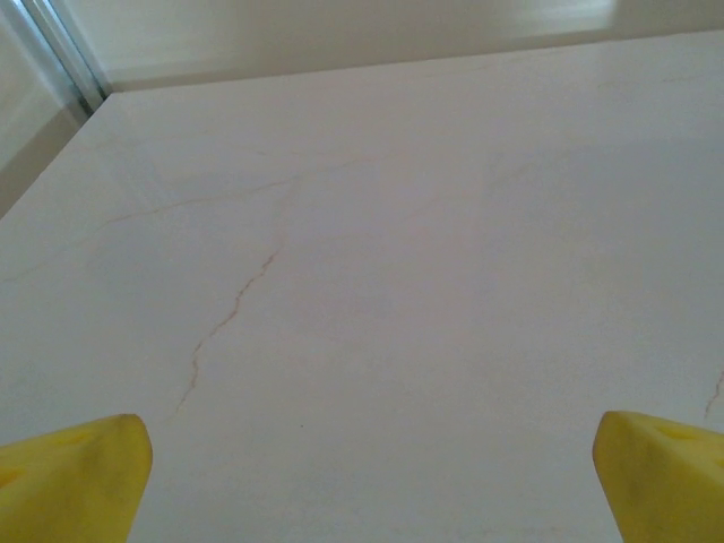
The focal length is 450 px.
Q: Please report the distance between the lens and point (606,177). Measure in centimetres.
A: Approximately 25.1 centimetres
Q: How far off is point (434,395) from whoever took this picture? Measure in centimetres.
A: Approximately 17.9 centimetres
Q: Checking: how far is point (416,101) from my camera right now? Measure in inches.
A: Approximately 13.2 inches
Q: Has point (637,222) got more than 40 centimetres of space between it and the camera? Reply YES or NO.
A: NO
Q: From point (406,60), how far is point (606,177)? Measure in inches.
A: Approximately 9.3 inches
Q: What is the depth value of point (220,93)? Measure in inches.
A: Approximately 15.3 inches
